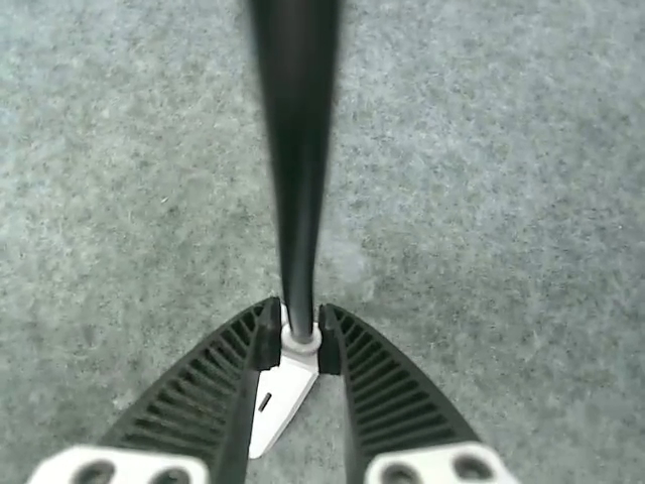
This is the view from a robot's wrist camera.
What's the range from the camera to the spot at (x=501, y=136) in mm? Reply in plain English. Answer: Depth: 190 millimeters.
What's the z-distance of the spot at (x=142, y=468) from the camera in mm? Reply in plain English. Answer: Somewhere near 73 millimeters.
What's the camera's distance to the spot at (x=131, y=40) in mm? Reply in plain English. Answer: Approximately 217 millimeters.
What distance separates the spot at (x=165, y=218) from the camera in mm? Reply in plain English. Answer: The depth is 198 millimeters.
Give me the range from the camera to the spot at (x=503, y=366). I need it in mm. Reply in plain English. Answer: Approximately 173 millimeters.
Can you tell if the spot at (x=146, y=335) is more than 400 millimeters away from the camera? Answer yes or no. Answer: No.
The spot at (x=641, y=377) is how far from the camera in mm? Reply in plain English. Answer: Roughly 168 millimeters.
distance the spot at (x=165, y=218) and the spot at (x=146, y=335)
I need it in mm. Reply in plain English. Answer: My estimate is 49 millimeters.
